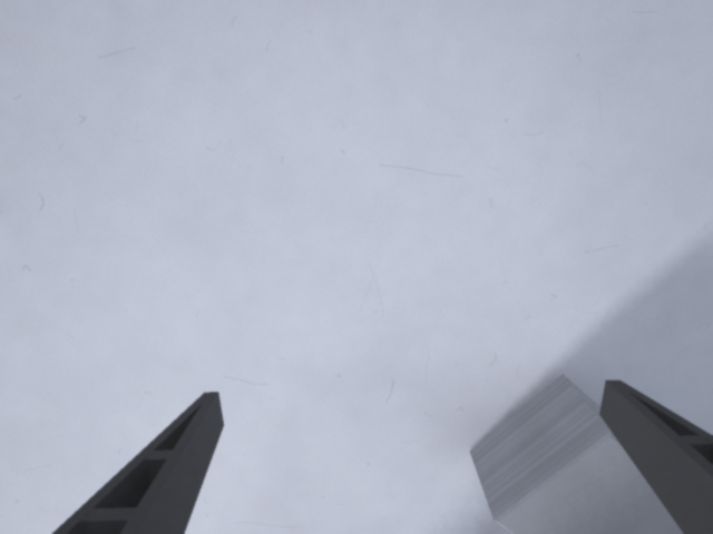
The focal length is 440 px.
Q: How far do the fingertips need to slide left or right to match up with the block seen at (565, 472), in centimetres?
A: right by 6.4
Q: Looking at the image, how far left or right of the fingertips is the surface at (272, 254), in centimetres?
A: left by 4.4
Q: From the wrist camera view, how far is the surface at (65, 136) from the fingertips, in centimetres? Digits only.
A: 14.5
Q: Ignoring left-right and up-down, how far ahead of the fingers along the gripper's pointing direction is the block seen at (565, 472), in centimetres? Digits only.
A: 4.4
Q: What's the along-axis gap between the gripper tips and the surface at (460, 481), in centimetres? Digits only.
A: 8.1
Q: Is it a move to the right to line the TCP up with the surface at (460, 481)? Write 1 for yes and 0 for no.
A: 1
